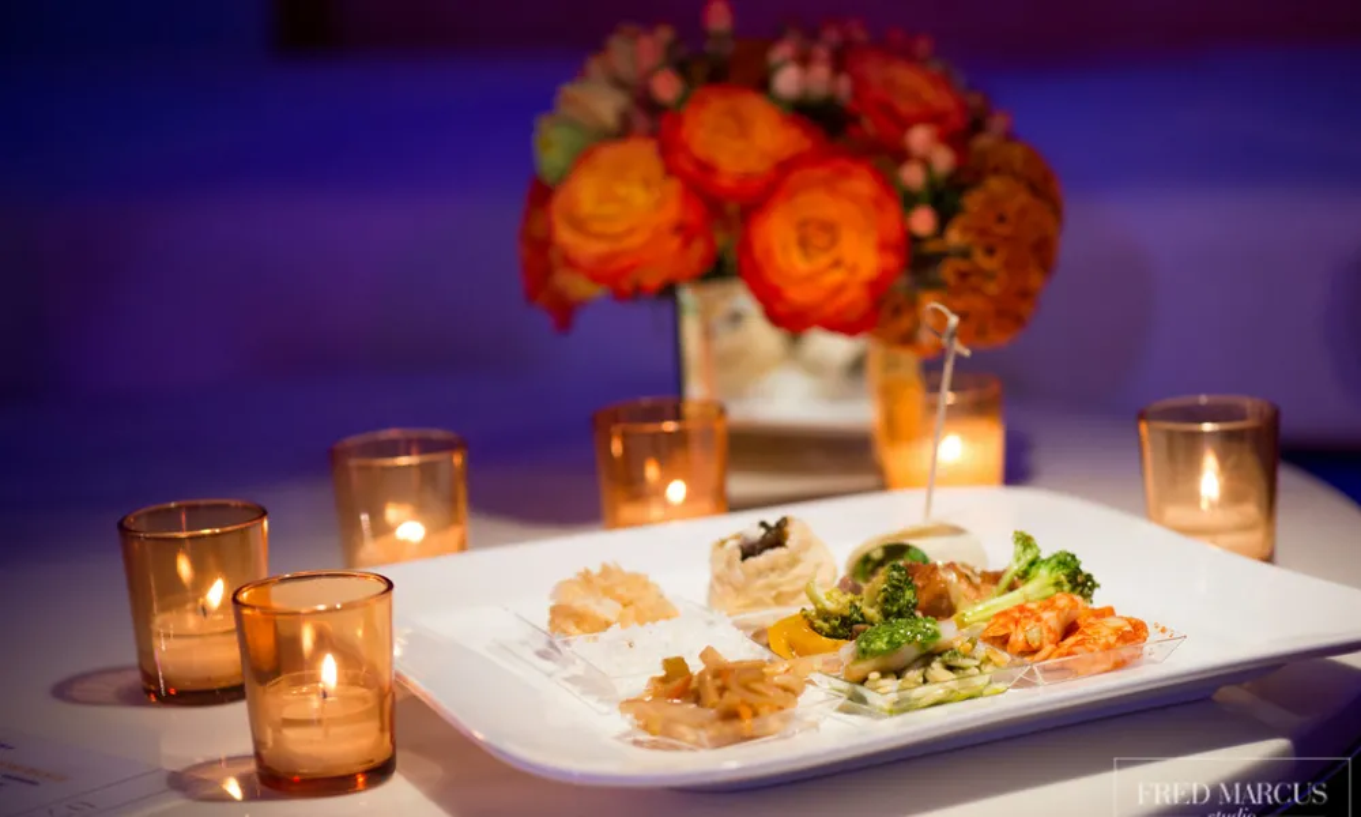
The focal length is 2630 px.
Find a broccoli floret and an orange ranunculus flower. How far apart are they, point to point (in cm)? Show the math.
Broccoli floret: at (1036, 587), depth ≈ 85.5 cm
Orange ranunculus flower: at (825, 245), depth ≈ 103.2 cm
Difference in the image plane ≈ 13.5 cm
Depth difference = 103.2 − 85.5 = 17.7 cm
Total distance = √(difference in the image plane² + depth difference²) = √(13.5² + 17.7²) = 22.3 cm
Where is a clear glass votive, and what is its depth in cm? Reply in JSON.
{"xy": [319, 680], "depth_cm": 76.7}
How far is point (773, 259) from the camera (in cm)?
103.3
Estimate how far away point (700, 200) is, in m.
1.062
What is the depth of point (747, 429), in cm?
117.3
